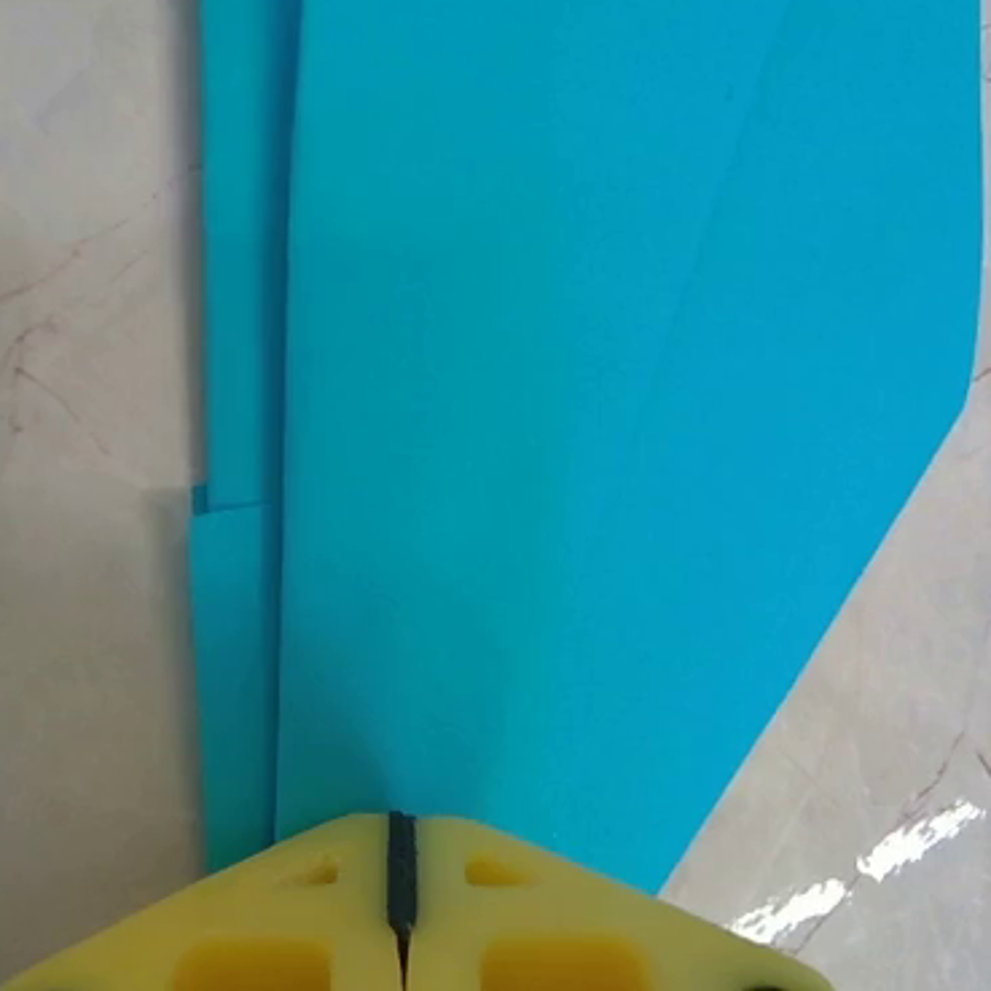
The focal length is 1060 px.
* **the teal paper located at (640, 181) depth (from camera):** 3.9 inches
* **TCP vertical move in camera frame for the teal paper located at (640, 181):** up
* **sideways offset of the teal paper located at (640, 181) from fingertips:** 0.9 inches to the right
